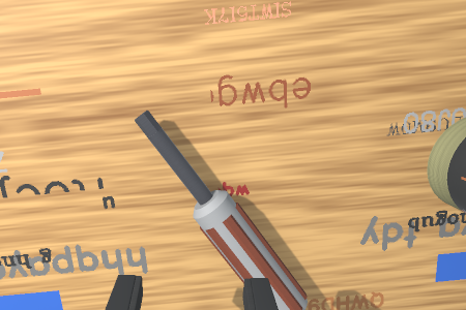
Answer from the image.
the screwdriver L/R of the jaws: right
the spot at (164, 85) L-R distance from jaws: left: 0.014m
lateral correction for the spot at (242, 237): right: 0.022m
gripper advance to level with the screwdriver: 0.030m
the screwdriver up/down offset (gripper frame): up: 0.005m
